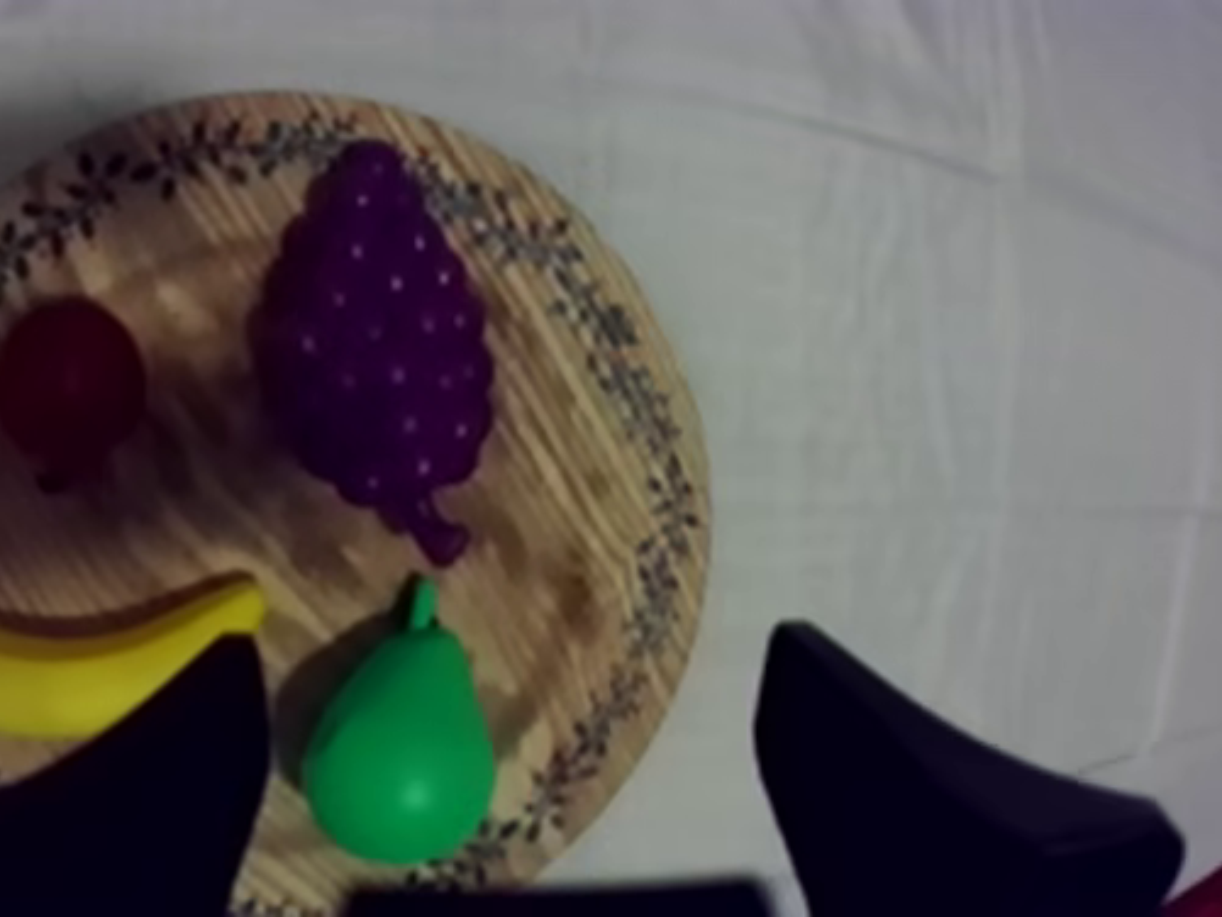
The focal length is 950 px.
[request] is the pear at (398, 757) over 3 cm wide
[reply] Yep.
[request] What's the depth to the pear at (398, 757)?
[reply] Roughly 292 mm.
